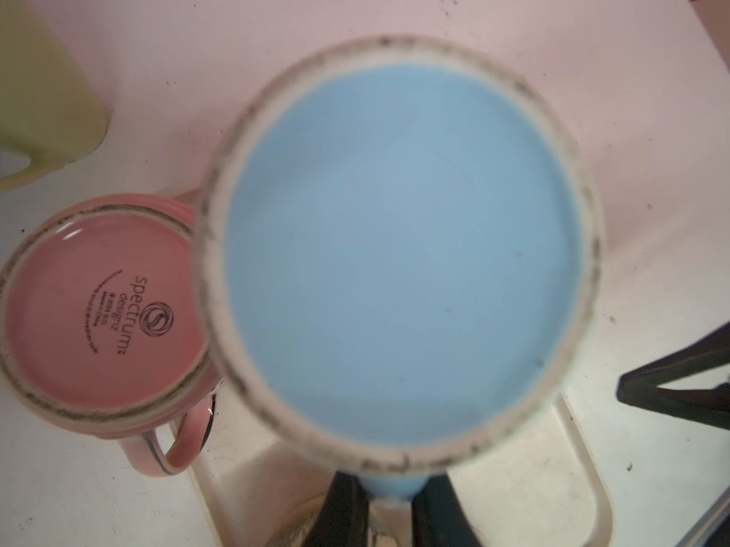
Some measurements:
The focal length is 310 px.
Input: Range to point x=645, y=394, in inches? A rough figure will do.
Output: 5 inches.
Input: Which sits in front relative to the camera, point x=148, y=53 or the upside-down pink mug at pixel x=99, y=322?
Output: The upside-down pink mug at pixel x=99, y=322.
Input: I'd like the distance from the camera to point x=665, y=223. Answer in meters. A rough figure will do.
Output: 0.29 meters.
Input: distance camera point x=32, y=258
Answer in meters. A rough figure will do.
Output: 0.12 meters.
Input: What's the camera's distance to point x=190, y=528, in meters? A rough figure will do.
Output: 0.22 meters.
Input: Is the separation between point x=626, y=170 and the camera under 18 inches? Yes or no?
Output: Yes.
